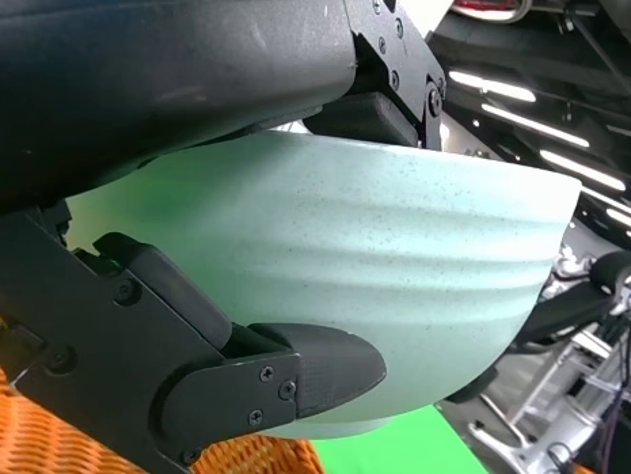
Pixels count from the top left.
more distant: point 358,265 or point 544,459: Point 544,459.
more distant: point 322,452 or point 194,385: Point 322,452.
more distant: point 14,431 or point 284,344: Point 14,431.
sensor-to-point 593,56 distance: 524.8cm.
point 14,431 to point 593,56 dist: 613.9cm.
